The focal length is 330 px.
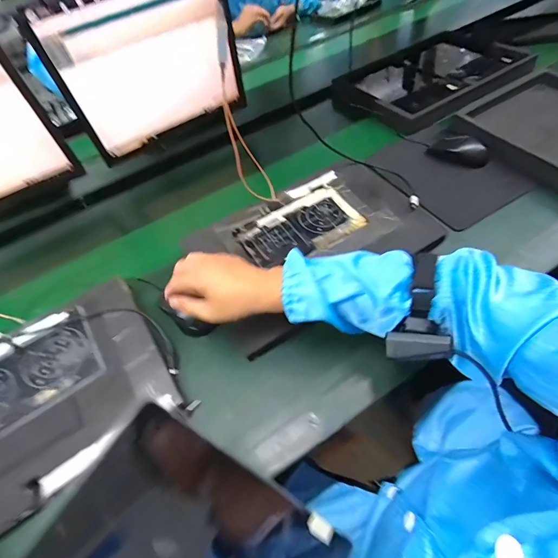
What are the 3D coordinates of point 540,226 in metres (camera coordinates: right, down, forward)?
(0.473, -0.095, 0.600)

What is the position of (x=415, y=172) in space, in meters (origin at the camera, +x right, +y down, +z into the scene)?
(0.294, -0.231, 0.714)

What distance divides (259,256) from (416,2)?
1.26 m

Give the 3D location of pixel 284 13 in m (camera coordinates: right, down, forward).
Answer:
(0.020, -0.947, 1.183)

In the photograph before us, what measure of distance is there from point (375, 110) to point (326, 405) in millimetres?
701

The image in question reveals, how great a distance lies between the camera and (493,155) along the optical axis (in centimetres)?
65.4

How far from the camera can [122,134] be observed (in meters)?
0.70

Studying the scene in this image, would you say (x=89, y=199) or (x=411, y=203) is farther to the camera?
(x=89, y=199)

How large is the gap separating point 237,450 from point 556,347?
0.36 metres

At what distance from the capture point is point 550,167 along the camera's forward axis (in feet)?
1.93

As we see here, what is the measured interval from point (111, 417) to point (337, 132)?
0.84m

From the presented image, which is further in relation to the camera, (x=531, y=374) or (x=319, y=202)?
(x=319, y=202)

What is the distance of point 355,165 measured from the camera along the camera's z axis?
642mm

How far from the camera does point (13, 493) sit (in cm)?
39.4

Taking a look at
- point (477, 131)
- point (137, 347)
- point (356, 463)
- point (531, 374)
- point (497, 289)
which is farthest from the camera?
point (356, 463)

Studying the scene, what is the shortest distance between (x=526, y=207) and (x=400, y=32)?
1.16 meters

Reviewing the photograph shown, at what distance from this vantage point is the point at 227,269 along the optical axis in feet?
1.44

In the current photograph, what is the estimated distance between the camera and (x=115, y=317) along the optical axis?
0.52 m

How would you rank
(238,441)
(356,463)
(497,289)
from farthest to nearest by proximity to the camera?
(356,463) > (238,441) > (497,289)

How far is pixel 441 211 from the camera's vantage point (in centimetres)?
73.2

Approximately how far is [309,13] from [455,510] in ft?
5.16

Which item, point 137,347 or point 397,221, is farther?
point 397,221

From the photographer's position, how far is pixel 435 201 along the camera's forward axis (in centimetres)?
72.8
